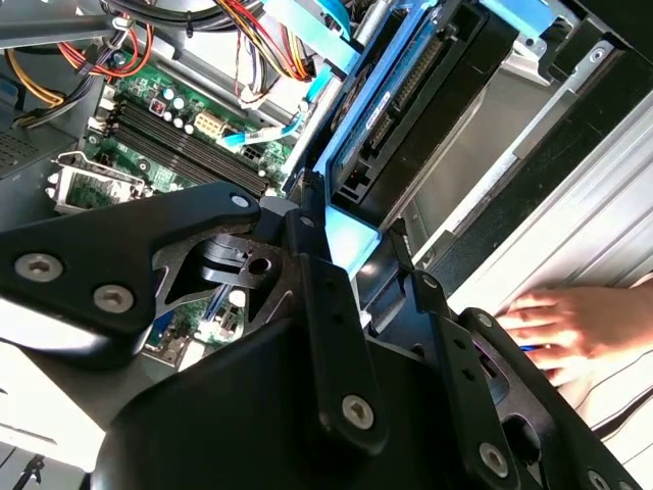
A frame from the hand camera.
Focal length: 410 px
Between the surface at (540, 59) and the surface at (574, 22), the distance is 1.7 cm.
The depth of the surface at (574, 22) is 14.8 cm.
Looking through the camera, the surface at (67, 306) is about 6.1 cm away.
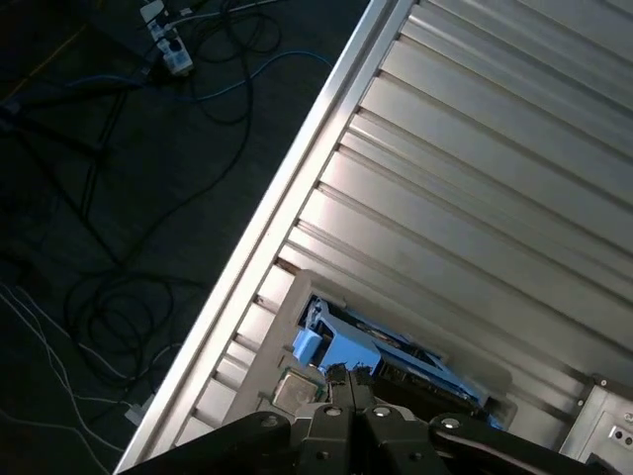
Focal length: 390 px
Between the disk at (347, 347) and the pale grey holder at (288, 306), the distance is 15.6 cm.
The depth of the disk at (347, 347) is 20.0 cm.
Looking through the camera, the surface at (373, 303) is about 35.4 cm away.
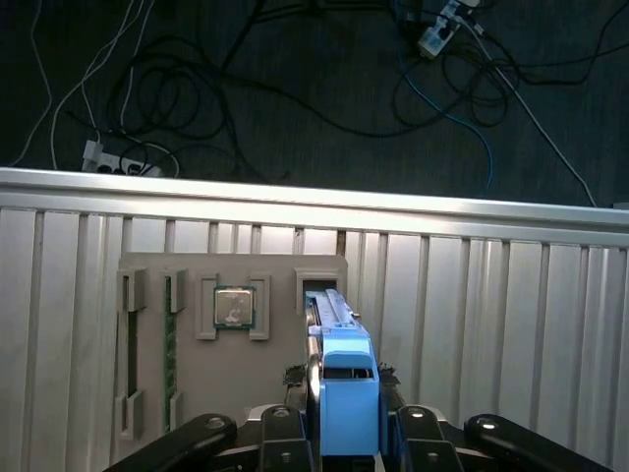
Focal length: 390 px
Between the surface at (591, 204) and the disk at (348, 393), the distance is 140.7 cm.
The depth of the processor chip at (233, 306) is 34.1 cm.
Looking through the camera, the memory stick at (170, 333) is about 33.5 cm away.
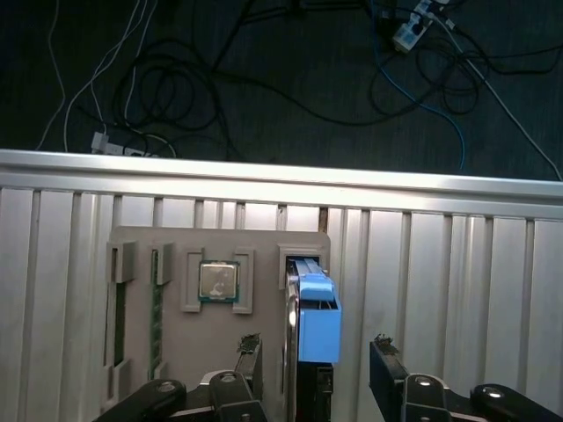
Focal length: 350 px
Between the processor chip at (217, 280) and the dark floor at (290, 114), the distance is 94.5 cm.
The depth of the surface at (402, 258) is 33.2 cm.
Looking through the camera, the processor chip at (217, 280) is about 31.2 cm away.
